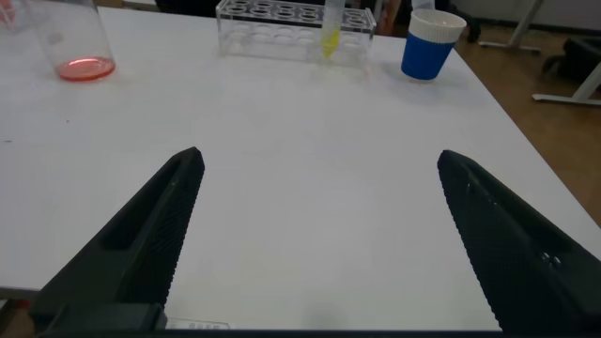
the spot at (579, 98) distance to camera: 1927 millimeters
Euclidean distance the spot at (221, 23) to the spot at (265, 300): 427 millimeters
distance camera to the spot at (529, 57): 2554 millimeters
